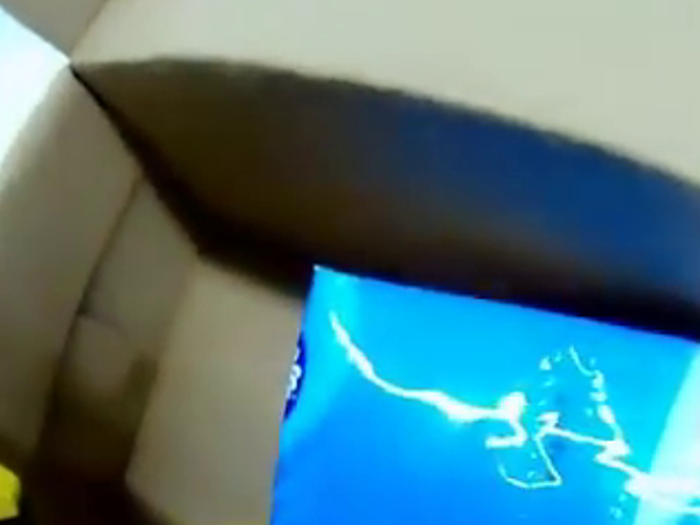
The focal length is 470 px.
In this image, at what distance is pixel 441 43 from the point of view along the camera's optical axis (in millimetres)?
60

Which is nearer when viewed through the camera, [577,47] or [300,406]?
[577,47]

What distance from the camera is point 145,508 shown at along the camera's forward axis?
0.462ft

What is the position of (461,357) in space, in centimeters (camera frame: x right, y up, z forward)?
(1.7, -1.4, 6.7)

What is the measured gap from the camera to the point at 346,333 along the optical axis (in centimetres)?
7.8

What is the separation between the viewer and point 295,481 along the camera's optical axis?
7.3 cm

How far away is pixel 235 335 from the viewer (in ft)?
0.495

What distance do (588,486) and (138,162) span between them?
0.422 feet

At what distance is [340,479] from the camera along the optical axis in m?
0.071

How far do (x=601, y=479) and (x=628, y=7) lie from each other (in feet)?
0.245

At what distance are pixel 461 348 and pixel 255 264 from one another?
10.3 cm

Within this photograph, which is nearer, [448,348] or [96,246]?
[448,348]

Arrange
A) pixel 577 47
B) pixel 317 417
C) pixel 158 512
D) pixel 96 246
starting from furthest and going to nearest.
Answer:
pixel 158 512
pixel 96 246
pixel 317 417
pixel 577 47

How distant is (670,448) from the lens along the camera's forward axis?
5.3 centimetres

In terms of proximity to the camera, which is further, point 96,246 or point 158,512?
point 158,512

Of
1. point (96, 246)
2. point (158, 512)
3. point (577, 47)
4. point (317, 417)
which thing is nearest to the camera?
point (577, 47)

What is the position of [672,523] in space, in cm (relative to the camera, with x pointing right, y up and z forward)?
(4.9, -4.2, 5.2)

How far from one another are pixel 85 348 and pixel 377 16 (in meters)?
0.111

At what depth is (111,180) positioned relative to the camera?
111 mm

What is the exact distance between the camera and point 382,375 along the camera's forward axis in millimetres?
75

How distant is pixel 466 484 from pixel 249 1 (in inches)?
3.65

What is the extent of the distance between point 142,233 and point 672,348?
0.133 meters

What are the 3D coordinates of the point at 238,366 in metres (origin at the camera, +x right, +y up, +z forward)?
(-0.038, -0.032, 0.147)
